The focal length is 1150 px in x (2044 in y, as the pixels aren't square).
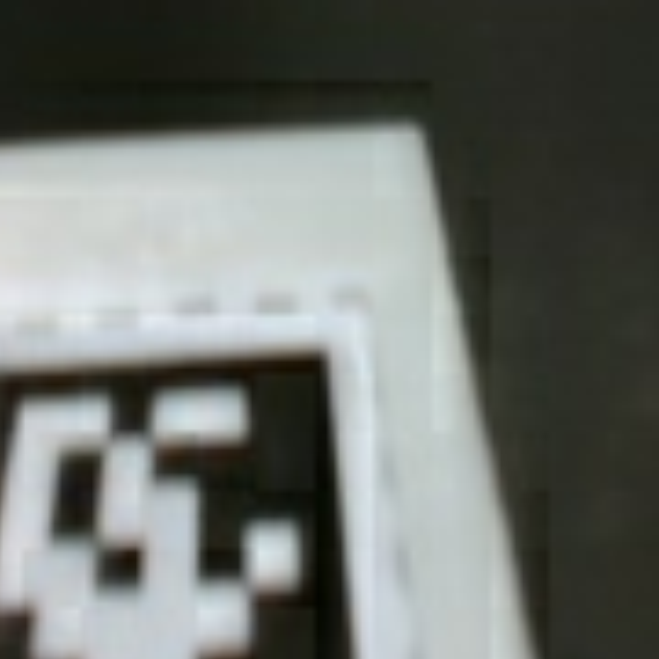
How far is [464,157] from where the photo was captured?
13.5 centimetres

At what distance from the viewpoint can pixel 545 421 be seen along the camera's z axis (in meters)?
0.146

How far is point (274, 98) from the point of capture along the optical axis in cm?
13.1

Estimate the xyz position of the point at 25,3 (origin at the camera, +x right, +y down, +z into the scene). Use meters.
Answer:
(-0.034, -0.020, 0.125)

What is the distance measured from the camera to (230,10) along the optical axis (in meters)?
0.128

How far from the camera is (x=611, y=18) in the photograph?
0.133 meters

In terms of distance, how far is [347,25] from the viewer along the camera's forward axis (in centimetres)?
13.0

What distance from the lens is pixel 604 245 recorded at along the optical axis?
140 millimetres

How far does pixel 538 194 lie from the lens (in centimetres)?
13.8

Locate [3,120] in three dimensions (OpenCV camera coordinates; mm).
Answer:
(-37, -13, 129)

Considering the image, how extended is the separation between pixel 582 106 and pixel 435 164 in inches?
0.68

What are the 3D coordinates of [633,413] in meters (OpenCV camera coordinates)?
(0.038, 0.006, 0.147)

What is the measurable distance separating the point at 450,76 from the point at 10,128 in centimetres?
5.0

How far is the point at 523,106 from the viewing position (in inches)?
5.30
